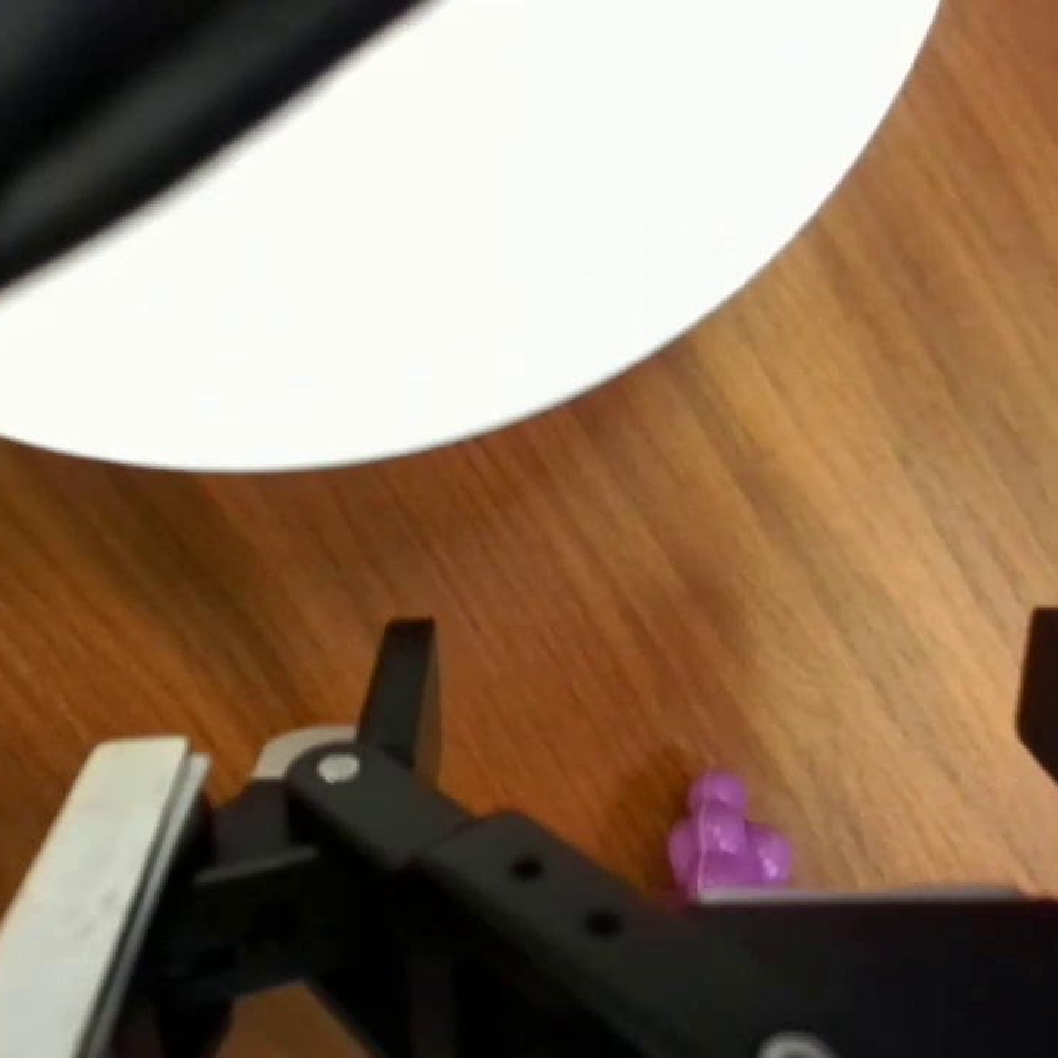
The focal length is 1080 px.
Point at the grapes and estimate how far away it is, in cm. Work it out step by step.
Location: (720, 841)
Opposite edges: (668, 838), (769, 828)
Size in the image = √((769 - 668)² + (838 - 828)²) = 101 px
True size ≈ 1.9 cm
Depth = focal length × true size / size in the image = 1080 × 1.9 / 101 = 20.3 cm
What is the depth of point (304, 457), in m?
0.147
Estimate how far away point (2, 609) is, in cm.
20.8
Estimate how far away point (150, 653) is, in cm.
21.0
